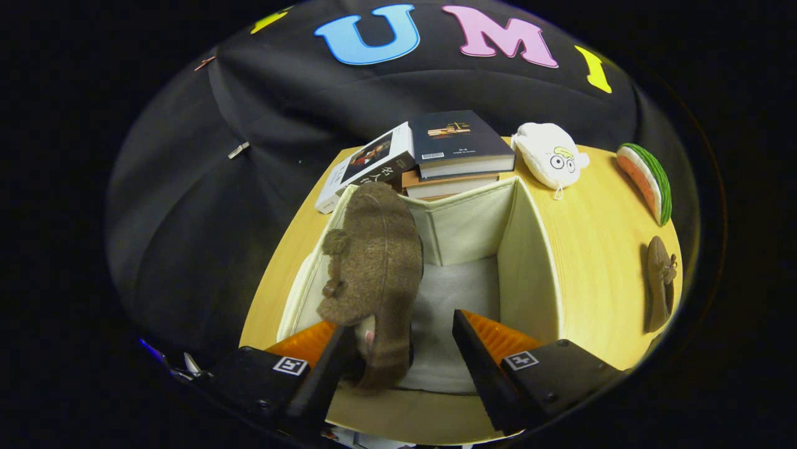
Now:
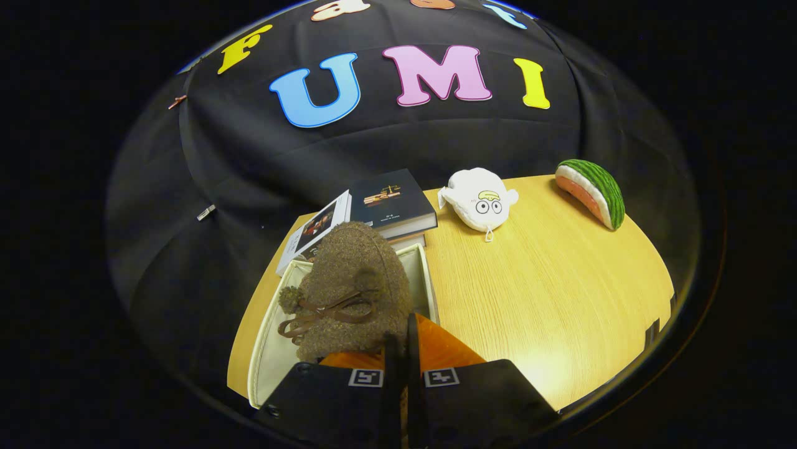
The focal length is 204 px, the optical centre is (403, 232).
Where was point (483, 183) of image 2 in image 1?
[557, 139]
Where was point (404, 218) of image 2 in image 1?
[480, 154]
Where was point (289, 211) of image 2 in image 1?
[332, 146]
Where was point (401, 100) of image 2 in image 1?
[465, 49]
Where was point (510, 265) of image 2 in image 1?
[575, 229]
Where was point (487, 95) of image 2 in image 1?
[553, 64]
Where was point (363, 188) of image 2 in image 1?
[424, 122]
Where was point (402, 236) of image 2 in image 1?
[476, 174]
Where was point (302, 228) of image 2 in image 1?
[348, 159]
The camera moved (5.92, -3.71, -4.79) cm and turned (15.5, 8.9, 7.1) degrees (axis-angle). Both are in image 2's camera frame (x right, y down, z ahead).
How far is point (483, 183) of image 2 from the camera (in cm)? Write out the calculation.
In image 1: (557, 139)
Lens distortion: too large to triangulate
Depth ≈ 43.9 cm
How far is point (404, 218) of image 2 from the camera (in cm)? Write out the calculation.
In image 1: (480, 154)
Lens distortion: too large to triangulate
Depth ≈ 36.6 cm
